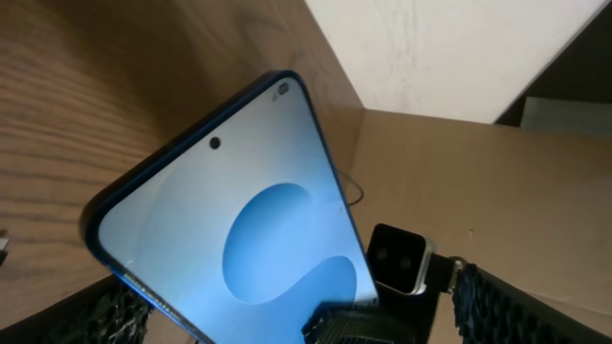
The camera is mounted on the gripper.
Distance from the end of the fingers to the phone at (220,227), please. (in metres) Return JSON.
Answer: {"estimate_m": 0.031}
